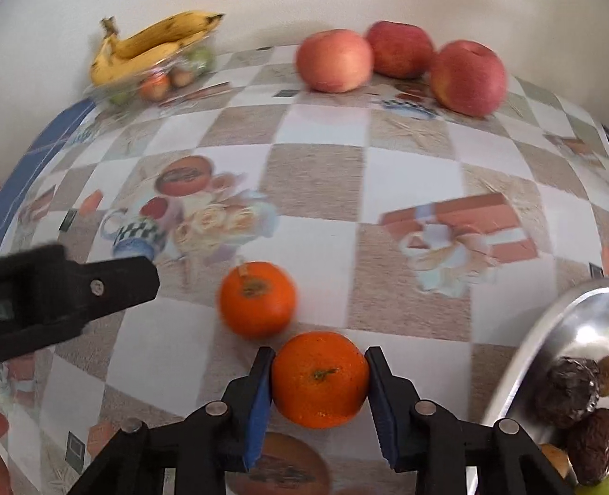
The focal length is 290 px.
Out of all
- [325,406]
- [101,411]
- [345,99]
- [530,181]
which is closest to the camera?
[325,406]

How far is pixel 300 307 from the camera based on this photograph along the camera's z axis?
144 mm

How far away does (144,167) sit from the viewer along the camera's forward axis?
0.22 metres

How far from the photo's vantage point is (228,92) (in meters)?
0.28

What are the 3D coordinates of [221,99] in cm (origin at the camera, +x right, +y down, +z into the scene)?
(-8.7, -15.7, 26.6)

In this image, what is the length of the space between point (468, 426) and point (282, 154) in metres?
0.19

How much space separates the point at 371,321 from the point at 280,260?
59 millimetres

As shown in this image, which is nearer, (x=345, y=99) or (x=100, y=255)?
(x=100, y=255)

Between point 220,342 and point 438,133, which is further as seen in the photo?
point 438,133

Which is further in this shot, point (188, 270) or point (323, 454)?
point (188, 270)

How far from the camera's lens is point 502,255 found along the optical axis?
142 mm

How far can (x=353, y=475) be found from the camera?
98 millimetres

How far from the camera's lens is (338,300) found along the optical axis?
14.4 centimetres

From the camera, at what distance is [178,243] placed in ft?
0.57

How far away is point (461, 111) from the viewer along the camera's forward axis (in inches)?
8.53

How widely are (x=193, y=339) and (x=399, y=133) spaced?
199mm

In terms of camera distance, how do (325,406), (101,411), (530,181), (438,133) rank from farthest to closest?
(438,133) > (530,181) > (101,411) > (325,406)

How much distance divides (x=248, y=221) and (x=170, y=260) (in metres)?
0.06

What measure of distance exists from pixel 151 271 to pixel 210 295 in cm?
5.5

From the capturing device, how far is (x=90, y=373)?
0.13 metres

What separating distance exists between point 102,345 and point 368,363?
0.16 meters

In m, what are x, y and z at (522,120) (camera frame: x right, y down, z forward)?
(0.236, -0.150, 0.226)

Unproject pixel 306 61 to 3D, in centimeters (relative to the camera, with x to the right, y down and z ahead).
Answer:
(0.0, -17.2, 22.4)
